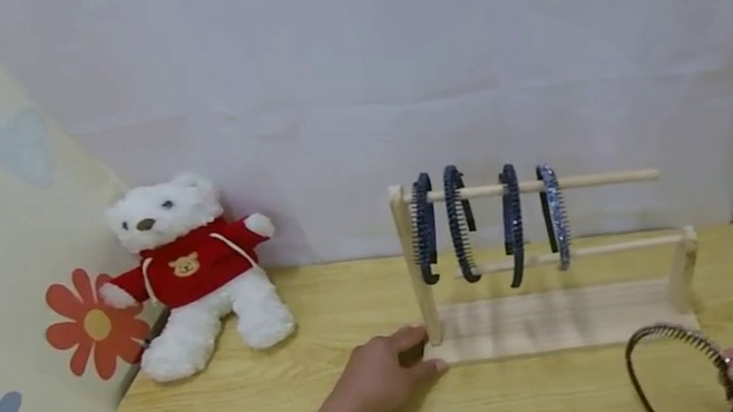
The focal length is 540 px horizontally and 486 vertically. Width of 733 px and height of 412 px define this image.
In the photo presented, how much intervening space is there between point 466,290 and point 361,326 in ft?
0.485

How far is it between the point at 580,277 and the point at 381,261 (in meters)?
0.305

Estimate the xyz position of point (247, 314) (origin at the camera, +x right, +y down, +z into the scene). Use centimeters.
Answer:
(-14.0, 15.0, 73.5)

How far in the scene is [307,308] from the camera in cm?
78.3

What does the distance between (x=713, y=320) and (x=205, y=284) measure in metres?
0.644

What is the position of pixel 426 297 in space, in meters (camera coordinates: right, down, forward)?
(0.065, 0.113, 0.610)

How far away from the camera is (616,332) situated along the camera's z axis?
22.80 inches

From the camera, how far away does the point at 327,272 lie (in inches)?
33.18

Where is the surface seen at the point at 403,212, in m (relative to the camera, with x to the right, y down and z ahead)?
(0.035, 0.007, 0.535)

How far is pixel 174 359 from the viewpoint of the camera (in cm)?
72.1

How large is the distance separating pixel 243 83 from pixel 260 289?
0.900 feet

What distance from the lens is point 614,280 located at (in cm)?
65.6

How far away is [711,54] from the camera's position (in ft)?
1.867

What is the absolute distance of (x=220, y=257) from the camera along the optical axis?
0.767 meters

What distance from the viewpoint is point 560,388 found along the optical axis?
0.561 m

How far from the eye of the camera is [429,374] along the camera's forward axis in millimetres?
611

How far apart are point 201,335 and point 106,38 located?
1.271 ft
